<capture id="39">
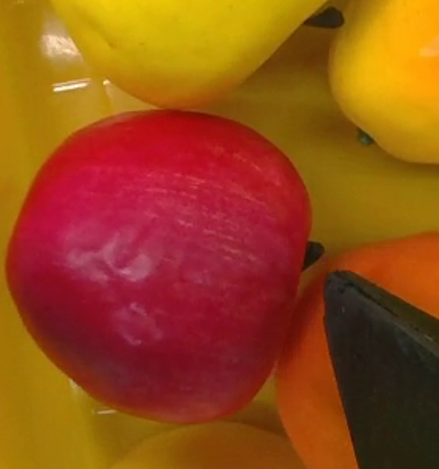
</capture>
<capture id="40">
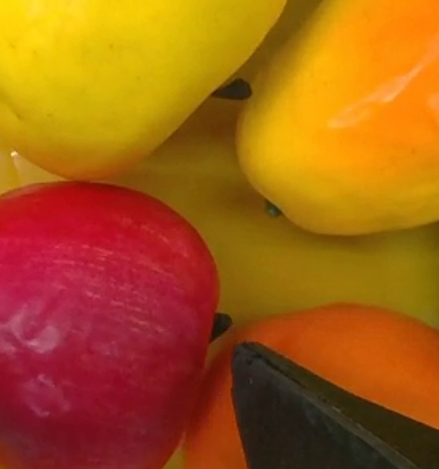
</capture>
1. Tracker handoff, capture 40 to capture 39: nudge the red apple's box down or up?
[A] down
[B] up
B
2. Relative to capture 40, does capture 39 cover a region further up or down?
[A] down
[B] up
A
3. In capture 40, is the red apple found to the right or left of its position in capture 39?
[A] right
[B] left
B
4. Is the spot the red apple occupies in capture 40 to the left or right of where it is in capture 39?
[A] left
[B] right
A
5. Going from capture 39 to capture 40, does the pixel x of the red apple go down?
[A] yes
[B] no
A
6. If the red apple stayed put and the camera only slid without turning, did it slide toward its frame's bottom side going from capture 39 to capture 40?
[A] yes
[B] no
B
